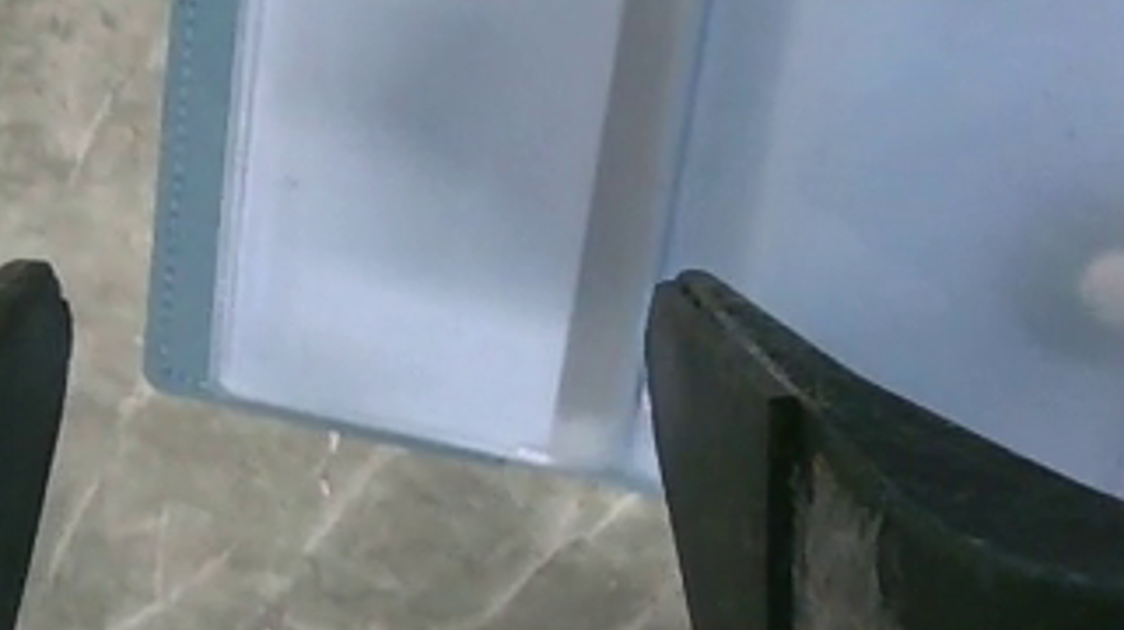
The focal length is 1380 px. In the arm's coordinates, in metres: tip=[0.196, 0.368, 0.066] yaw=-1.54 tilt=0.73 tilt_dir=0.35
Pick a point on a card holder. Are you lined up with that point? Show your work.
Card holder: at (547, 29)
Spot straight below the gripper: (478, 187)
Gap right in the picture: about 0.009 m
Gap up in the picture: about 0.023 m
Picture right, in the arm's axes = (cos(yaw), sin(yaw)) = (cos(-1.54), sin(-1.54)) = (0.031, -1.000)
Picture up, in the arm's axes = (-sin(yaw), cos(yaw)) = (1.000, 0.031)
Move = gap right * picture right + gap up * picture up = 0.009 * (0.031, -1.000) + 0.023 * (1.000, 0.031) = (0.023, -0.008) m
Goal = tip + move = (0.196, 0.368) + (0.023, -0.008) = (0.219, 0.360) m
Distance to move = sqrt(0.023^2 + (-0.008)^2) = 0.024 m
Lined up (within 0.02 m)? 0.024 >= 0.02, so no
